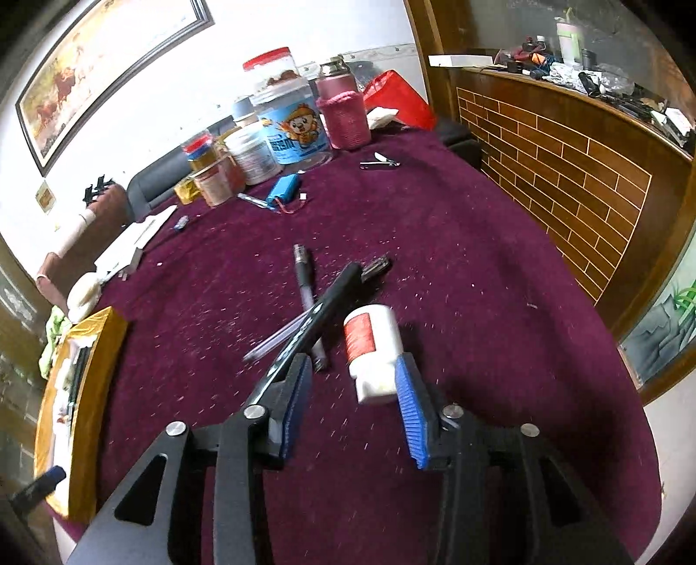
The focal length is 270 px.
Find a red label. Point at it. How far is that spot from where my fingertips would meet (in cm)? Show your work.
Where the fingertips would meet: at (352, 367), depth ≈ 12.9 cm
Red label: at (359, 328), depth ≈ 16.2 cm
Forward = object depth − fingertip depth = 16.2 − 12.9 = 3.3 cm
Right of the fingertips ≈ 0.4 cm
Down from the fingertips ≈ -1.5 cm
Total distance = √(forward² + right² + down²) = √(3.3² + 0.4² + (-1.5)²) = 3.6 cm
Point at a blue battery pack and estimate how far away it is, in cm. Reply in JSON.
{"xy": [283, 191], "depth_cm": 35.9}
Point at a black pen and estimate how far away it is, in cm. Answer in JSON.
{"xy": [303, 271], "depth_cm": 24.7}
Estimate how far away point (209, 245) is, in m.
0.36
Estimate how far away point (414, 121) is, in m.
0.91
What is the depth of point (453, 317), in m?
0.19
